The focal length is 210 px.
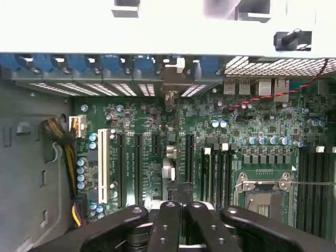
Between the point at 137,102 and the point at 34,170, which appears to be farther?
the point at 137,102

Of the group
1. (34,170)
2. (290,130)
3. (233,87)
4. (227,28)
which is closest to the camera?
(227,28)

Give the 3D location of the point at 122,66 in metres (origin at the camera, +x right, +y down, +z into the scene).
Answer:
(-0.029, -0.041, 0.135)

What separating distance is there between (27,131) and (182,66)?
0.441 feet

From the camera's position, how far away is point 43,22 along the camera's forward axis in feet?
0.309

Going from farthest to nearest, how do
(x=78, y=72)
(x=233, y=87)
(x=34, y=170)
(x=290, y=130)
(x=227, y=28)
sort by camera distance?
(x=290, y=130), (x=233, y=87), (x=34, y=170), (x=78, y=72), (x=227, y=28)

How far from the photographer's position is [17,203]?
15.5 centimetres

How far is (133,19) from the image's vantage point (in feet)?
0.316

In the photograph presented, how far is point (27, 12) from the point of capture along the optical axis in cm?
9.3

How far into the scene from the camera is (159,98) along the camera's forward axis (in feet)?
0.814

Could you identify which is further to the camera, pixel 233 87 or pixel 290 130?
pixel 290 130

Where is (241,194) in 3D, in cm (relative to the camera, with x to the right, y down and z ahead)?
(9.2, 8.2, 25.6)

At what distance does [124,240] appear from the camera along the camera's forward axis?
3.76 inches

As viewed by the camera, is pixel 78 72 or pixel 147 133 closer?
pixel 78 72

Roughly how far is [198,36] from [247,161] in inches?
7.47

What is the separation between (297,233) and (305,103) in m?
0.223

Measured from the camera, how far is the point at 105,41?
0.317 feet

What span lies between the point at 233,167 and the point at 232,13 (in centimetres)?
19.4

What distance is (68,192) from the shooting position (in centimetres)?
24.1

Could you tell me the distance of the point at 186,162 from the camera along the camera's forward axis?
0.821 ft

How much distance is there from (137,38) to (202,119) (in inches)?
6.57

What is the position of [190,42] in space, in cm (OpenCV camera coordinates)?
(1.1, -4.1, 9.8)

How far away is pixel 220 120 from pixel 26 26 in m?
0.206
